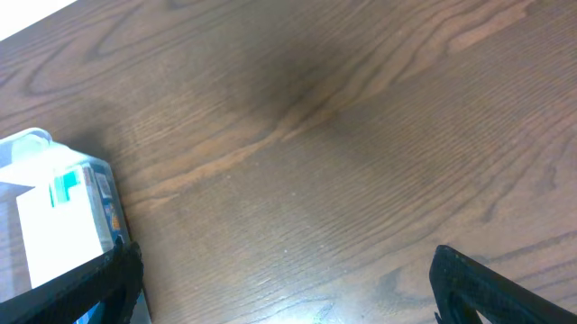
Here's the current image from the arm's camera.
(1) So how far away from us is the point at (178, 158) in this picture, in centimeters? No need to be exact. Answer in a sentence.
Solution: That's 36 centimetres.
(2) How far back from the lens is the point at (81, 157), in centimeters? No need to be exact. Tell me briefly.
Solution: Roughly 34 centimetres.
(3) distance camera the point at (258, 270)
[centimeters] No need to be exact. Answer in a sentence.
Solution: I'd say 32 centimetres.
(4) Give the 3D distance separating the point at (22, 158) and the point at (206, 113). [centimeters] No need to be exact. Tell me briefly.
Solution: Roughly 20 centimetres.
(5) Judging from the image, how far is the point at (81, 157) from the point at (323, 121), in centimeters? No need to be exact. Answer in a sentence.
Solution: My estimate is 29 centimetres.
